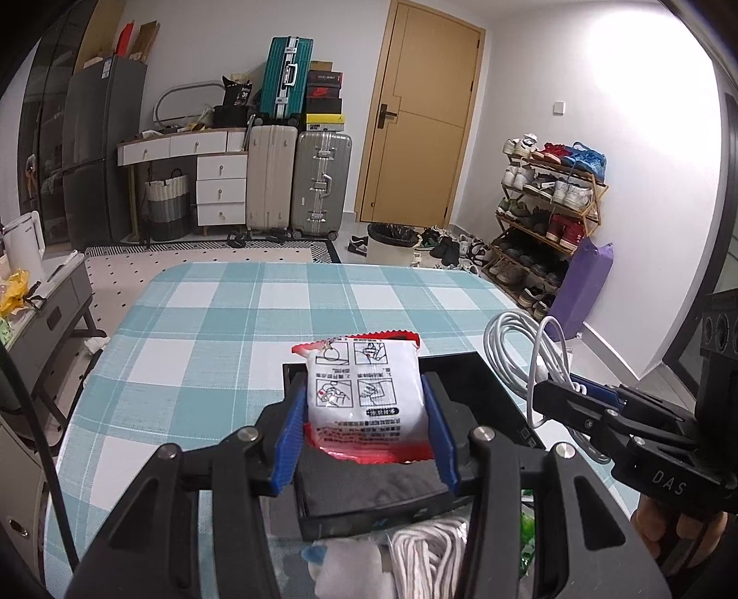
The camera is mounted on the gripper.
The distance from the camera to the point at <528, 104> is 4.7 feet.
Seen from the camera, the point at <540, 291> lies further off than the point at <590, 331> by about 0.7 feet.
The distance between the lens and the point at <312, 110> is 4.9 feet.
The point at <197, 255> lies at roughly 4.8 feet from the camera.
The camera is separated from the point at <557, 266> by 4.4 feet.
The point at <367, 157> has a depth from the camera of 6.9 feet.
